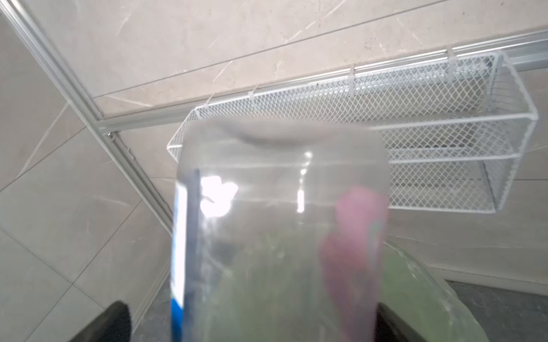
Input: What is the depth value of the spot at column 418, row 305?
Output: 297 millimetres
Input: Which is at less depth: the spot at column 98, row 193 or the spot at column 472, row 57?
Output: the spot at column 472, row 57
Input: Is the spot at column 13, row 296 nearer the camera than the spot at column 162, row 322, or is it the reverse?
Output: the spot at column 13, row 296
